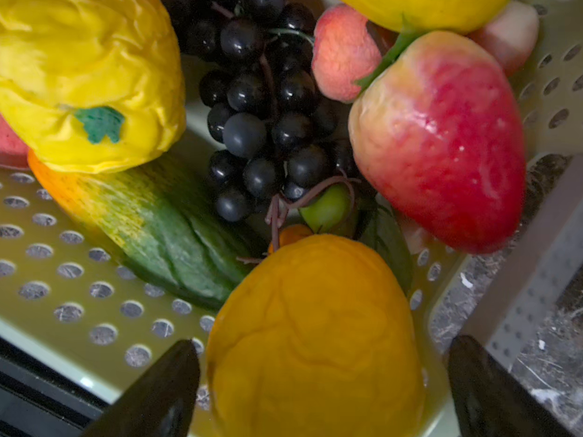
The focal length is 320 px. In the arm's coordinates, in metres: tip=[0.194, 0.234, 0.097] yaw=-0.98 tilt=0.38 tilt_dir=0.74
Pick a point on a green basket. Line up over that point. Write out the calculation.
Green basket: pixel (21, 237)
Spot straight below the gripper: (321, 355)
Gap right in the image ≈ -0.128 m
Gap up in the image ≈ 0.023 m
Image right, in the arm's axes = (cos(yaw), sin(yaw)) = (cos(-0.98), sin(-0.98)) = (0.557, -0.830)
Image up, in the arm's axes = (-sin(yaw), cos(yaw)) = (0.830, 0.557)
Move = gap right × image right + gap up × image up = -0.128 × (0.557, -0.830) + 0.023 × (0.830, 0.557) = (-0.052, 0.119) m
Goal = tip + move = (0.194, 0.234) + (-0.052, 0.119) = (0.142, 0.353) m
Length of the move = √((-0.052)² + 0.119²) = 0.130 m
Lined up before the move (within 0.02 m)? 0.130 ≥ 0.02, so no
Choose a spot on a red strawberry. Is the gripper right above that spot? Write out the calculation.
Red strawberry: pixel (440, 140)
Spot straight below the gripper: (321, 355)
Gap right in the image ≈ 0.037 m
Gap up in the image ≈ 0.060 m
Image right, in the arm's axes = (cos(yaw), sin(yaw)) = (cos(-0.98), sin(-0.98)) = (0.557, -0.830)
Image up, in the arm's axes = (-sin(yaw), cos(yaw)) = (0.830, 0.557)
Move = gap right × image right + gap up × image up = 0.037 × (0.557, -0.830) + 0.060 × (0.830, 0.557) = (0.070, 0.003) m
Goal = tip + move = (0.194, 0.234) + (0.070, 0.003) = (0.264, 0.237) m
Length of the move = √(0.070² + 0.003²) = 0.070 m
Lined up (within 0.02 m)? 0.070 ≥ 0.02, so no
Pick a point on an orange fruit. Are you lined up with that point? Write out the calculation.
Orange fruit: pixel (314, 311)
Spot straight below the gripper: (321, 355)
Gap right in the image ≈ -0.002 m
Gap up in the image ≈ 0.016 m
Image right, in the arm's axes = (cos(yaw), sin(yaw)) = (cos(-0.98), sin(-0.98)) = (0.557, -0.830)
Image up, in the arm's axes = (-sin(yaw), cos(yaw)) = (0.830, 0.557)
Move = gap right × image right + gap up × image up = -0.002 × (0.557, -0.830) + 0.016 × (0.830, 0.557) = (0.012, 0.011) m
Goal = tip + move = (0.194, 0.234) + (0.012, 0.011) = (0.206, 0.245) m
Length of the move = √(0.012² + 0.011²) = 0.016 m
Lined up (within 0.02 m)? 0.016 < 0.02, so yes
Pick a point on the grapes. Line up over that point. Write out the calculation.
Grapes: pixel (260, 92)
Spot straight below the gripper: (321, 355)
Gap right in the image ≈ -0.028 m
Gap up in the image ≈ 0.080 m
Image right, in the arm's axes = (cos(yaw), sin(yaw)) = (cos(-0.98), sin(-0.98)) = (0.557, -0.830)
Image up, in the arm's axes = (-sin(yaw), cos(yaw)) = (0.830, 0.557)
Move = gap right × image right + gap up × image up = -0.028 × (0.557, -0.830) + 0.080 × (0.830, 0.557) = (0.051, 0.068) m
Goal = tip + move = (0.194, 0.234) + (0.051, 0.068) = (0.245, 0.302) m
Length of the move = √(0.051² + 0.068²) = 0.085 m
Lined up before the move (within 0.02 m)? 0.085 ≥ 0.02, so no
